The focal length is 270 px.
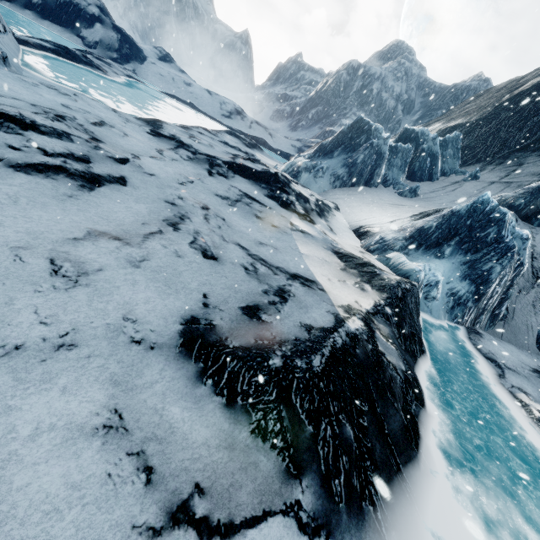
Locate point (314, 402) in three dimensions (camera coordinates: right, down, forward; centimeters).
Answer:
(72, 214, 438)

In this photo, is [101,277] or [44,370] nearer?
[44,370]

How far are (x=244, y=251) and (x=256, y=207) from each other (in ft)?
15.4

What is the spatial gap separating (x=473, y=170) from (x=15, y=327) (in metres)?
37.7

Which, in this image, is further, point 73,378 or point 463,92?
point 463,92

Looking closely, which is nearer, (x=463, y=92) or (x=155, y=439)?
(x=155, y=439)

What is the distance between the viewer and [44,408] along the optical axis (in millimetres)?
3074

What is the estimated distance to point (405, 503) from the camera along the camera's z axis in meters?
4.48

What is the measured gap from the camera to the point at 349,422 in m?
4.54

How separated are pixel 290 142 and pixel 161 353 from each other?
159 ft

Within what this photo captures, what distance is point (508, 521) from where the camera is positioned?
548cm

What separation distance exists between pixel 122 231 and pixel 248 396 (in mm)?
4693

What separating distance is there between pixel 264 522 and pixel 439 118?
4538cm

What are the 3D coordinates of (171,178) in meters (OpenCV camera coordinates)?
(-3.72, -3.46, 10.22)

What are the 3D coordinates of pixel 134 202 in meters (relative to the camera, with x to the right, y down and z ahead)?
(-3.88, -1.92, 7.74)

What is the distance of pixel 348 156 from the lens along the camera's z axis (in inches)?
987

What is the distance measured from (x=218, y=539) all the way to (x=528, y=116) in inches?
1734

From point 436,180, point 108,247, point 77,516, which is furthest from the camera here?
point 436,180

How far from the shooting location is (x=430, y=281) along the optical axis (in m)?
13.5

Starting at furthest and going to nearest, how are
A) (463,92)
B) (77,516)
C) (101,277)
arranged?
(463,92) → (101,277) → (77,516)

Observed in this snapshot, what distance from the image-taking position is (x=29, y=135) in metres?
7.19

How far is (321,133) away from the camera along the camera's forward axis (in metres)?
54.7

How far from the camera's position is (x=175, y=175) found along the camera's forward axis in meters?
10.6
